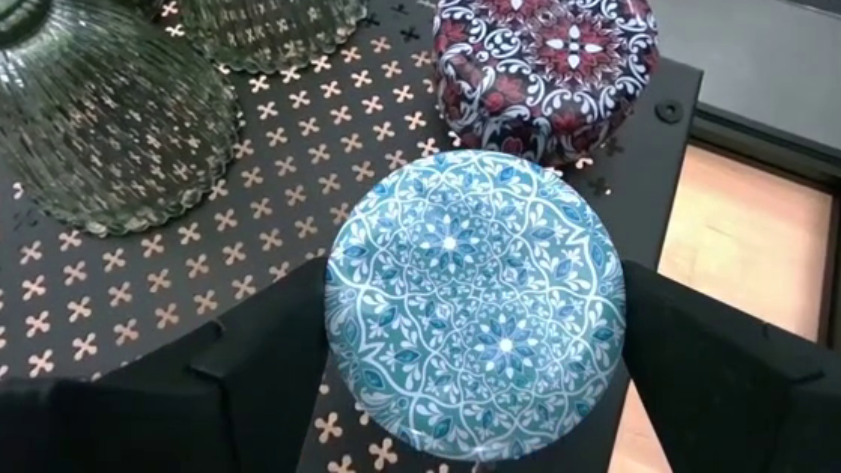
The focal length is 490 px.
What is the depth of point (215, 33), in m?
0.164
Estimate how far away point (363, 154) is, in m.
0.162
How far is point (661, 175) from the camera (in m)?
0.158
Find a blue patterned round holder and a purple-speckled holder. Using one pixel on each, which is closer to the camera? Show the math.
Blue patterned round holder: pixel (473, 302), depth: about 9.8 cm
Purple-speckled holder: pixel (545, 41), depth: about 12.9 cm
Depths: 9.8 < 12.9
Closer: blue patterned round holder
